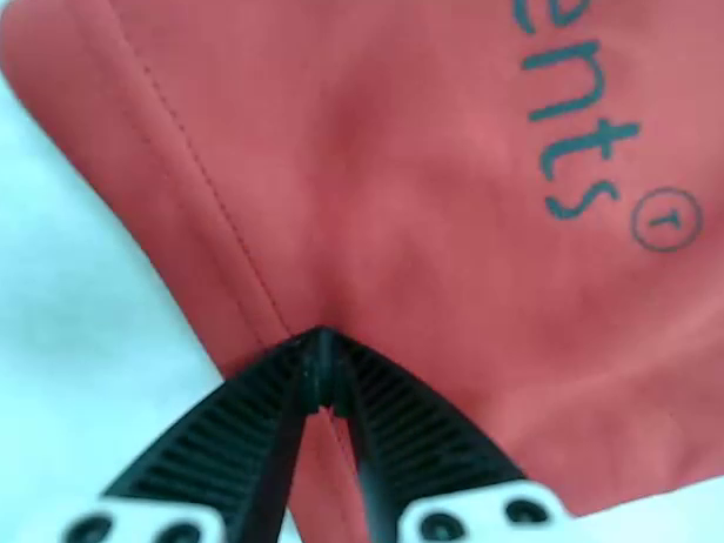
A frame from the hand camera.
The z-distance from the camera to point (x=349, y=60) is 4 inches.
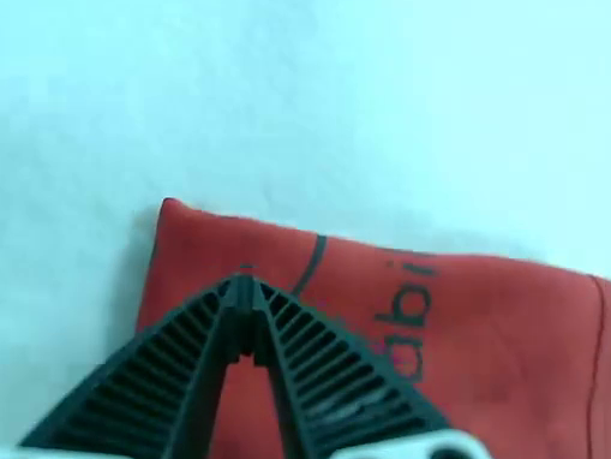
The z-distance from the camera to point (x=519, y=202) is 9 inches.
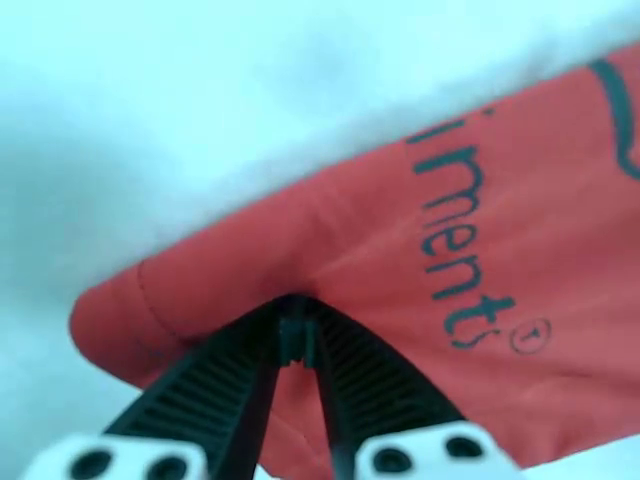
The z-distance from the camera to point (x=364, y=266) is 5 inches.
